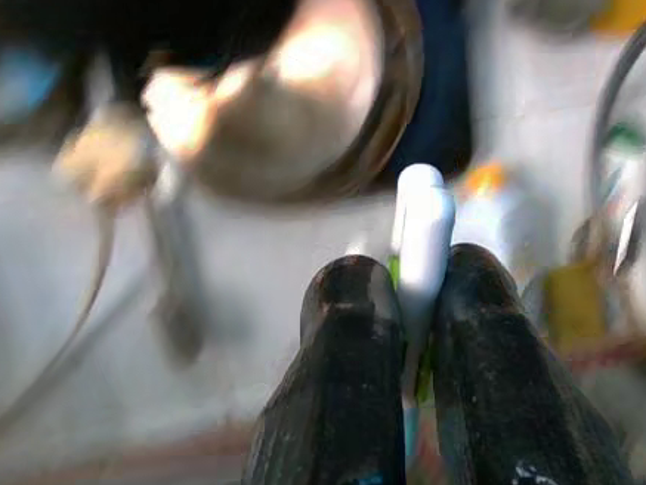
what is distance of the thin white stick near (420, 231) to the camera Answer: about 8.5 centimeters
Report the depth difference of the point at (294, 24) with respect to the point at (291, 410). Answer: about 45.8 centimeters
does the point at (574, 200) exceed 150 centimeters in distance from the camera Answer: no
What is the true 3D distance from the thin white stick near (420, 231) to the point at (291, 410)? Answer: about 3.4 centimeters
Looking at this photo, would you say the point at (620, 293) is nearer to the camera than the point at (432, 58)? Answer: no
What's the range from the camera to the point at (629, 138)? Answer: about 62.4 centimeters
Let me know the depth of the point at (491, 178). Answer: about 58.6 centimeters
